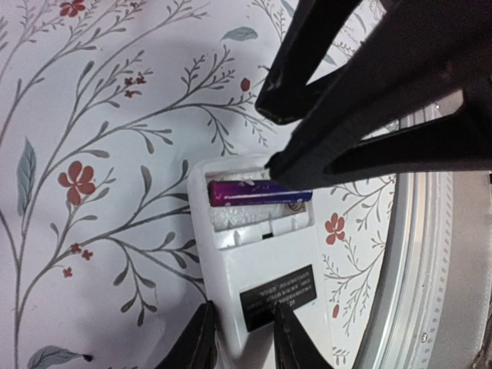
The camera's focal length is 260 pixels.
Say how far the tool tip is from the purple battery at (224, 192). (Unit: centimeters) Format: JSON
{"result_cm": 4.8}

